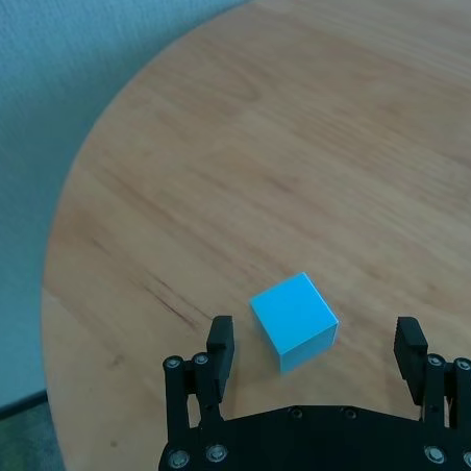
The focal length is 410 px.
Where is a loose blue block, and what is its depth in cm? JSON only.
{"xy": [295, 322], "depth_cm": 18.0}
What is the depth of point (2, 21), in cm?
34.0
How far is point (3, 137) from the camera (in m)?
0.41
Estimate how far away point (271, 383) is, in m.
0.20
